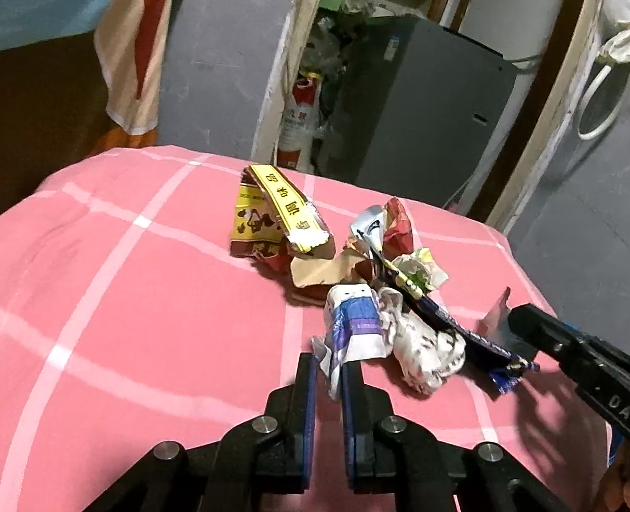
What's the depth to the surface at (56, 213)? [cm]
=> Approximately 14.9 centimeters
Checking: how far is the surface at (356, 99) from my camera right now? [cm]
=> Approximately 117.8 centimeters
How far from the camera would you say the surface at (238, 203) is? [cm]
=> Approximately 18.1 centimeters
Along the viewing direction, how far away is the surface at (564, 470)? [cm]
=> Approximately 11.4 centimeters
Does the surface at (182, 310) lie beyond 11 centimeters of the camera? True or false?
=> True
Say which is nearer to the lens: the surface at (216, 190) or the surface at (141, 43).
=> The surface at (216, 190)
